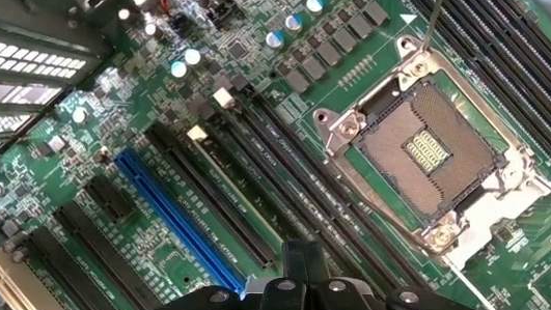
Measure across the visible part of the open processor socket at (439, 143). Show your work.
Actual span ≈ 7.8 cm
Opposite edges: (370, 206), (486, 102)
Span in the image = √((486 - 370)² + (206 - 102)²) = 156 px
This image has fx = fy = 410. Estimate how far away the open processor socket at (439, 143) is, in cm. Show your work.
Distance from the camera = focal length · actual span / span in the image = 410 · 7.8 / 156 = 20.5 cm
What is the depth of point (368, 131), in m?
0.205
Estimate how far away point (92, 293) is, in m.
0.206
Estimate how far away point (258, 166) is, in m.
0.204
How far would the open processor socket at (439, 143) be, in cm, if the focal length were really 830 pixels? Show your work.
Distance from the camera = focal length · actual span / span in the image = 830 · 7.8 / 156 = 41.5 cm
